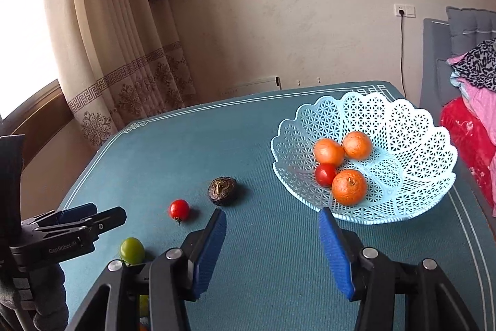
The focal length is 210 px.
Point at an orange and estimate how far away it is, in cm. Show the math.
Pixel: (349, 188)
Opposite edges: (334, 198), (363, 176)
Apparent size = √((363 - 334)² + (198 - 176)²) = 36 px
Physical size ≈ 3.8 cm
Depth = focal length × physical size / apparent size = 210 × 3.8 / 36 = 22.2 cm
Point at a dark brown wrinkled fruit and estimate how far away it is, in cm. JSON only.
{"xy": [221, 191], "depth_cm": 25.1}
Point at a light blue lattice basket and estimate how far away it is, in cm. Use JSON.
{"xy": [408, 169], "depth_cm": 22.9}
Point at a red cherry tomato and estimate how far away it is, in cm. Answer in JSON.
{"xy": [180, 210], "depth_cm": 24.1}
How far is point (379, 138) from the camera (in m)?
0.280
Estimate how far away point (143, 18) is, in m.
0.748
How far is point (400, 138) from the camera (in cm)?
25.8
